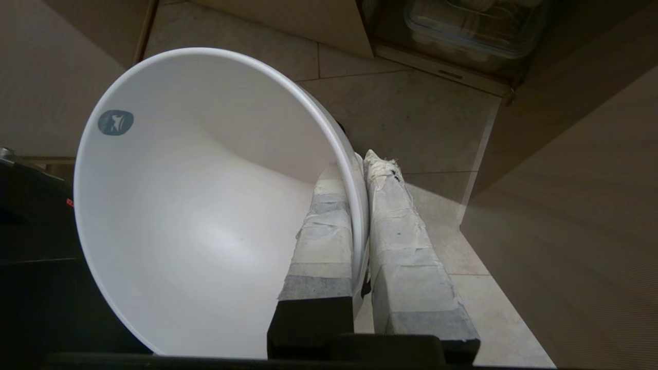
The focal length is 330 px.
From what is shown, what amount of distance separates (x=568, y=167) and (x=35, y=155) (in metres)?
1.437

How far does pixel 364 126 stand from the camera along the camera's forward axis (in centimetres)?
112.5

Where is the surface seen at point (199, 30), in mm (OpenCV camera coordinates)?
(-495, -587, 1243)

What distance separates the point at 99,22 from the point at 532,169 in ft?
4.467

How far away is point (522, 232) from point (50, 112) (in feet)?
4.498

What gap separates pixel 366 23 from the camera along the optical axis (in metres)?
0.805

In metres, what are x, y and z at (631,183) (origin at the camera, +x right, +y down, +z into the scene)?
(0.290, -0.002, 0.314)

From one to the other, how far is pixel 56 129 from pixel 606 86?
1.451 metres

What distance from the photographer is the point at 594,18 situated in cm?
50.9

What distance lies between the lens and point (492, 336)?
1.075m

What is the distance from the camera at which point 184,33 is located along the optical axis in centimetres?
125.9

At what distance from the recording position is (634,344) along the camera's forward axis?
0.845ft

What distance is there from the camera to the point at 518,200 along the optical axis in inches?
23.54

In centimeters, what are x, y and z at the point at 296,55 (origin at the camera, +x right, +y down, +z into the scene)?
(-11.8, -45.9, 116.1)

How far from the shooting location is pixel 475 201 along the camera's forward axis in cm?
93.0

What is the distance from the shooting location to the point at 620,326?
0.908ft

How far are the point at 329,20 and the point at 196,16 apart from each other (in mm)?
693

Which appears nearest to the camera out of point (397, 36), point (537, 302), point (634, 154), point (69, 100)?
point (634, 154)

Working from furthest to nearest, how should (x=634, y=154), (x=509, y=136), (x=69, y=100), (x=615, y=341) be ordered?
(x=69, y=100)
(x=509, y=136)
(x=634, y=154)
(x=615, y=341)

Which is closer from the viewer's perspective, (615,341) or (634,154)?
(615,341)

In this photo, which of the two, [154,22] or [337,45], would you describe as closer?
[337,45]

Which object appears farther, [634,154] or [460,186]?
[460,186]

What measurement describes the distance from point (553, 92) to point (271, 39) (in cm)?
92.2
